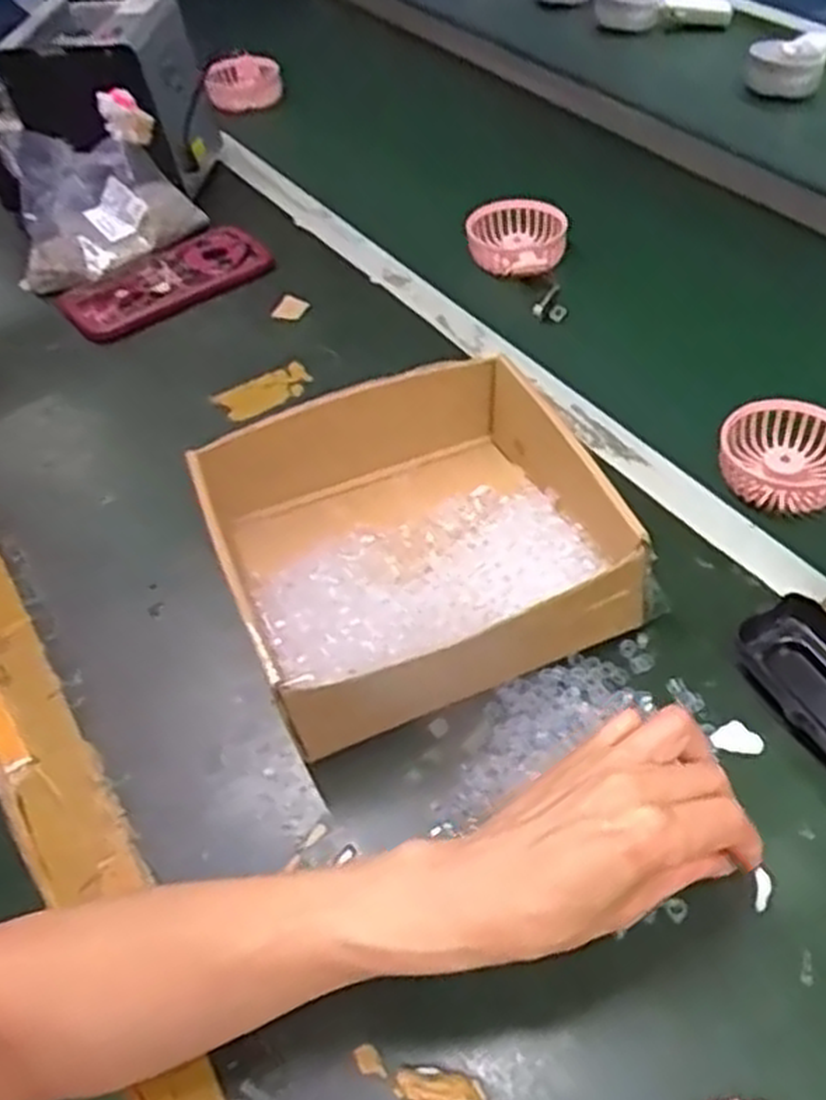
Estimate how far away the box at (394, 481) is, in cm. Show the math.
Edge pixels: (239, 610), (598, 464)
True size ≈ 22.3 cm
Apparent size = √((598 - 239)² + (610 - 464)²) = 388 px
Focal length ≈ 910 px
Distance = focal length × true size / apparent size = 910 × 22.3 / 388 = 52.3 cm
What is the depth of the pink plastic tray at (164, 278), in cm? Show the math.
Edge pixels: (73, 324), (260, 242)
True size ≈ 17.5 cm
Apparent size = √((260 - 73)² + (324 - 242)²) = 204 px
Distance = focal length × true size / apparent size = 910 × 17.5 / 204 = 78.1 cm
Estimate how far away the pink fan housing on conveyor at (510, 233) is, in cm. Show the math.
Edge pixels: (465, 237), (567, 237)
True size ≈ 9.2 cm
Apparent size = 567 - 465 = 102 px
Distance = focal length × true size / apparent size = 910 × 9.2 / 102 = 82.1 cm
